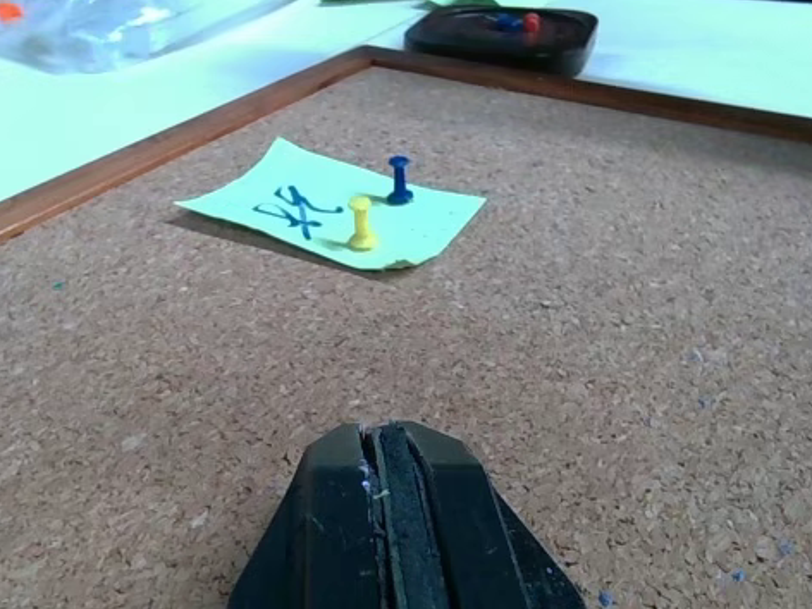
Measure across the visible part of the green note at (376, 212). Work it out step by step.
Physical size ≈ 7.7 cm
Opposite edges: (220, 188), (463, 226)
Apparent size = √((463 − 220)² + (226 − 188)²) = 246 px
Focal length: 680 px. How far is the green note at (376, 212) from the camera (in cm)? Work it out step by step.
Depth = focal length × physical size / apparent size = 680 × 7.7 / 246 = 21.3 cm
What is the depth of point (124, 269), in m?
0.181
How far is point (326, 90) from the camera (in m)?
0.290
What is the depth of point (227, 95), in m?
0.319
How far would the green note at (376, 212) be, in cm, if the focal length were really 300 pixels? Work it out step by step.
Depth = focal length × physical size / apparent size = 300 × 7.7 / 246 = 9.4 cm
